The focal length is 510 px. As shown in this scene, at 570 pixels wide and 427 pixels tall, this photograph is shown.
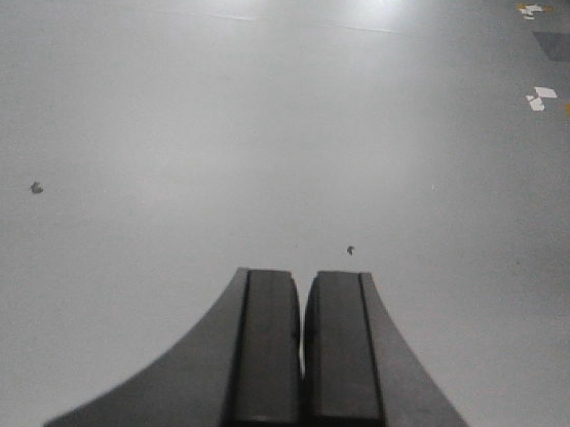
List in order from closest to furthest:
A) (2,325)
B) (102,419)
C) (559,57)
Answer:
(102,419) → (2,325) → (559,57)

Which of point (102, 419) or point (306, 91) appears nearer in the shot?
point (102, 419)

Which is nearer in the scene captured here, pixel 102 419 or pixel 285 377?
pixel 102 419

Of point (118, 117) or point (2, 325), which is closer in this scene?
point (2, 325)

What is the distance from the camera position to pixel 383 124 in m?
1.608

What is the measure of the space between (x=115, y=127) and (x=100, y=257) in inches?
16.47

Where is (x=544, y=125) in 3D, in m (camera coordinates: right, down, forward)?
(0.901, -0.305, 1.755)

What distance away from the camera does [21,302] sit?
1.108 m

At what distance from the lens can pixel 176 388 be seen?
0.080 meters

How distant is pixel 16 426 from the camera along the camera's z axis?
3.155 ft

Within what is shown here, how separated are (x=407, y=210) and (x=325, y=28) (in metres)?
0.884

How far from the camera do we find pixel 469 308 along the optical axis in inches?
48.83

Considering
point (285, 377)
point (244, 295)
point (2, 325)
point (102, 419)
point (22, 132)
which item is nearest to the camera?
point (102, 419)

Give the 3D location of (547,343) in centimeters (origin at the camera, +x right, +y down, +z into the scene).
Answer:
(61.9, 30.5, 121.2)

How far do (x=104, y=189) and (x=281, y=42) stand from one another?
0.864 meters

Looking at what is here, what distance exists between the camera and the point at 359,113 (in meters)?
1.598

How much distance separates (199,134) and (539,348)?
1.033 meters

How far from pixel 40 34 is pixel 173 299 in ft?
3.590

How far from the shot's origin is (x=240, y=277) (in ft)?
0.393

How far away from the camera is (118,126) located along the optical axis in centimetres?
142.8

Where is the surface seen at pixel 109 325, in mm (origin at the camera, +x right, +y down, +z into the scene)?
(-374, 239, 1099)

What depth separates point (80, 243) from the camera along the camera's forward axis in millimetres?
1203

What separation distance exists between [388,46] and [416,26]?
25.9 centimetres
